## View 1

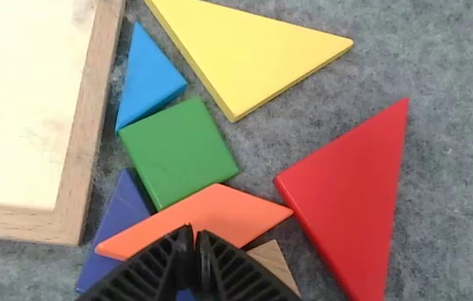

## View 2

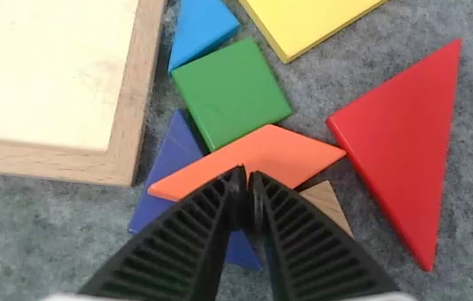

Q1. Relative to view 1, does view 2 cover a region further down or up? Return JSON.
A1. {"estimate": "down"}

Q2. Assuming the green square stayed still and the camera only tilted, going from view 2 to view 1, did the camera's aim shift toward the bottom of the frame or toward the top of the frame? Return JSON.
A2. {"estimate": "toward the top of the frame"}

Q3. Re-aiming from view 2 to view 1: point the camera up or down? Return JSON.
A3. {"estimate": "up"}

